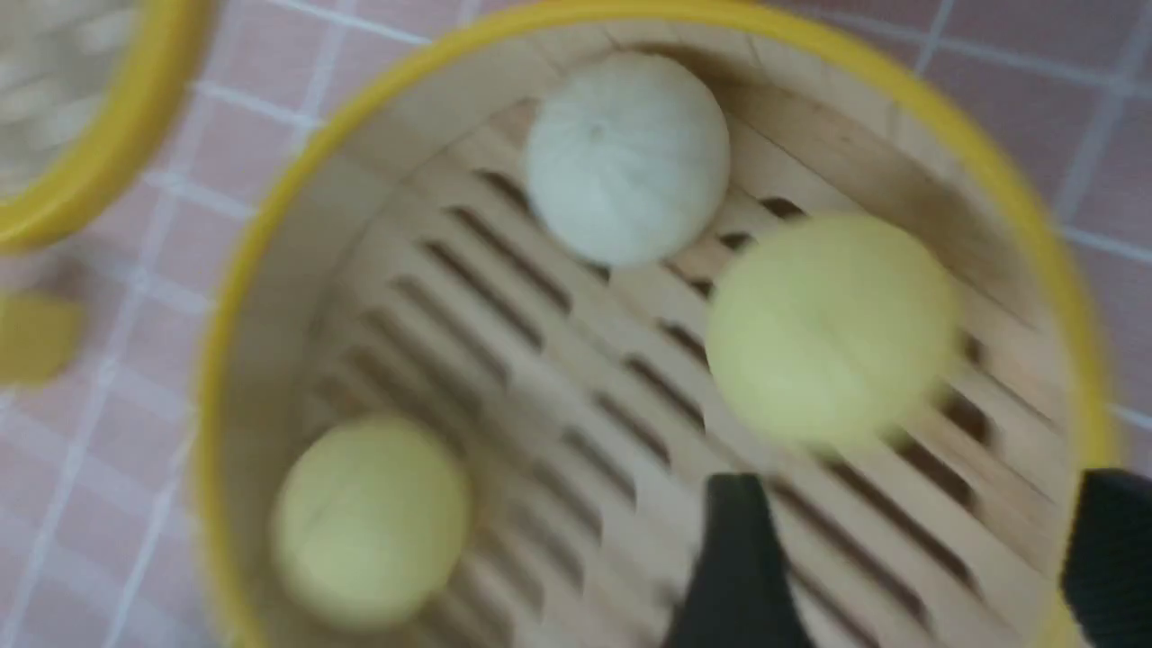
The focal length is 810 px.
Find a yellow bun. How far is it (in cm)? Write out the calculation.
Location: (829, 328)
Edge pixels: (834, 212), (834, 455)
Size in pixels = 455 − 212 = 243 px
True size ≈ 5.7 cm
Depth = focal length × true size ÷ size in pixels = 810 × 5.7 ÷ 243 = 19.0 cm
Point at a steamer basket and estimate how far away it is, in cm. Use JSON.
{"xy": [261, 271], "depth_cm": 23.9}
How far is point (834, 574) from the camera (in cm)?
21.2
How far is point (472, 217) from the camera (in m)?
0.254
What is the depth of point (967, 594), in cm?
20.0
